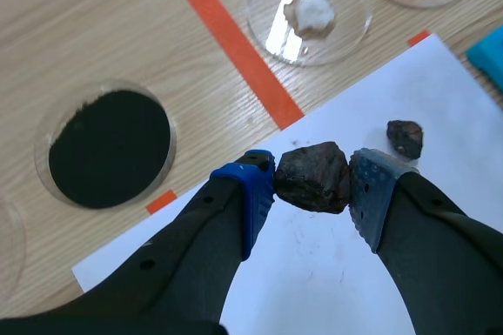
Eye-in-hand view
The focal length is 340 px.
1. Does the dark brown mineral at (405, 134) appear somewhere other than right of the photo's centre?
No.
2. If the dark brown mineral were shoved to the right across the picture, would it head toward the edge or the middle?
The edge.
